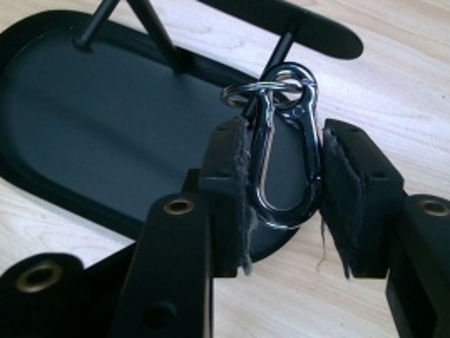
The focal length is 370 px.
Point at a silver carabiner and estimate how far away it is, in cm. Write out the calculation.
Location: (306, 208)
Edge pixels: (251, 145), (320, 145)
Apparent size = 320 − 251 = 69 px
Actual size ≈ 2.0 cm
Distance from the camera = focal length × actual size / apparent size = 370 × 2.0 / 69 = 10.7 cm
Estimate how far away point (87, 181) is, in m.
0.313
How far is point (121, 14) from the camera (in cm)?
33.6
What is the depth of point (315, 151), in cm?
10.3
